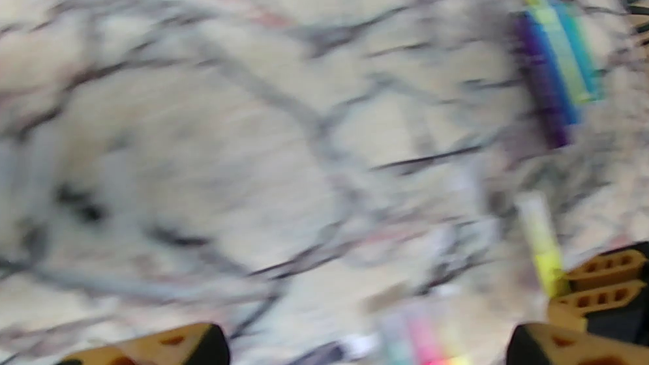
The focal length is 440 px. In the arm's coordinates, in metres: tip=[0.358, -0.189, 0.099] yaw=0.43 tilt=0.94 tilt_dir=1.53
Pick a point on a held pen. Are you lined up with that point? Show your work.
Held pen: pixel (544, 248)
Spot straight below the gripper: (229, 304)
Offset right in the image ≈ 0.171 m
Offset up in the image ≈ 0.023 m
Image right, in the arm's axes = (cos(yaw), sin(yaw)) = (cos(0.43), sin(0.43)) = (0.909, 0.417)
Image up, in the arm's axes = (-sin(yaw), cos(yaw)) = (-0.417, 0.909)
Move = offset right × image right + offset up × image up = 0.171 × (0.909, 0.417) + 0.023 × (-0.417, 0.909) = (0.146, 0.092) m
Goal = tip + move = (0.358, -0.189) + (0.146, 0.092) = (0.504, -0.097) m
Distance to move = √(0.146² + 0.092²) = 0.173 m
Lined up (within 0.02 m)? 0.173 ≥ 0.02, so no
